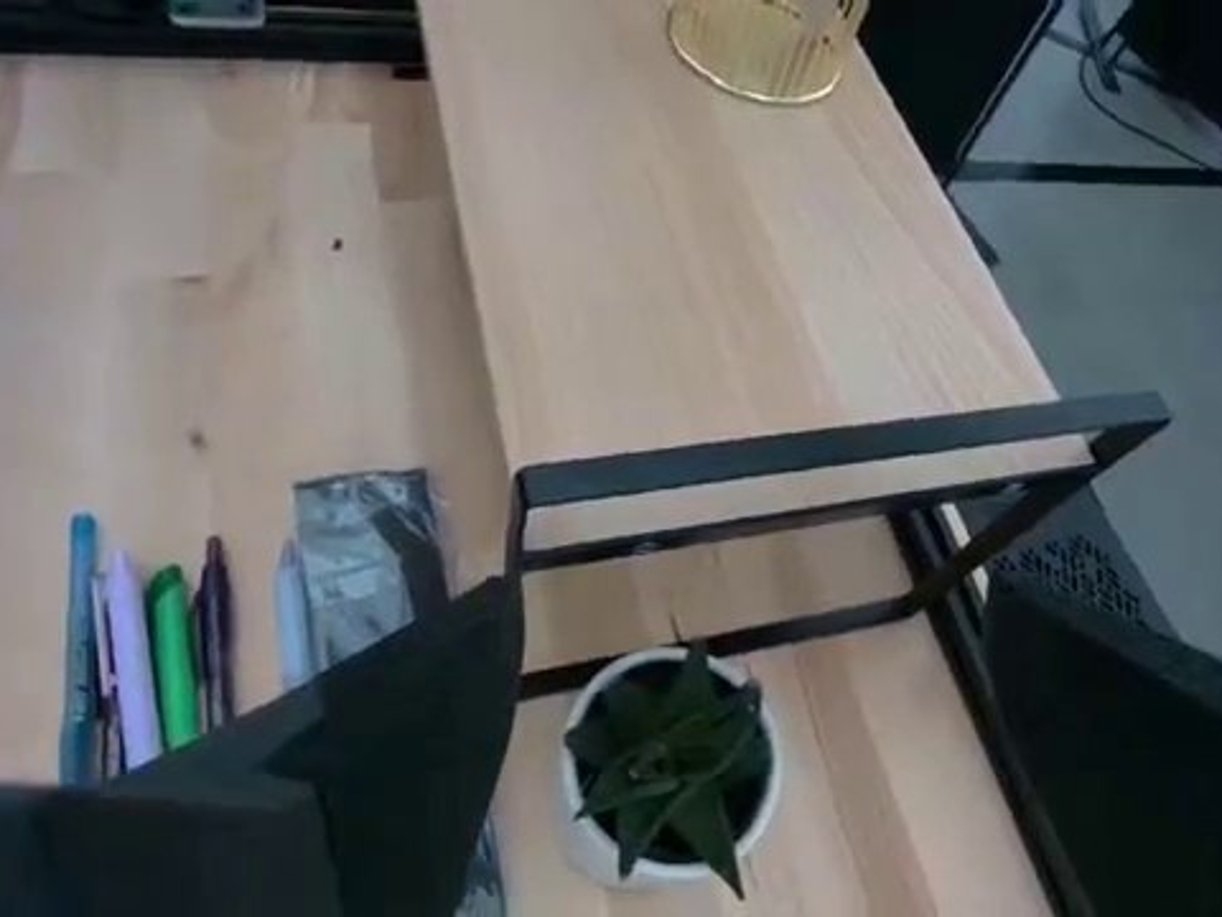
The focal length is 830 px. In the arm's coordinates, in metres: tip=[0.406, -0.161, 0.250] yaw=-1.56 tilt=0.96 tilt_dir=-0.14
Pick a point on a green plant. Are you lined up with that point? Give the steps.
Green plant: at (670, 762)
Going straight down, the gripper lands at: (585, 843)
Offset right in the image ≈ 0.023 m
Offset up in the image ≈ 0.021 m
Image right, in the arm's axes = (cos(yaw), sin(yaw)) = (cos(-1.56), sin(-1.56)) = (0.011, -1.000)
Image up, in the arm's axes = (-sin(yaw), cos(yaw)) = (1.000, 0.011)
Move = offset right · image right + offset up · image up = 0.023 · (0.011, -1.000) + 0.021 · (1.000, 0.011) = (0.021, -0.023) m
New position = tip + move = (0.406, -0.161) + (0.021, -0.023) = (0.427, -0.184) m
Distance to move = √(0.021² + (-0.023)²) = 0.031 m
Lined up (within 0.02 m)? 0.031 ≥ 0.02, so no
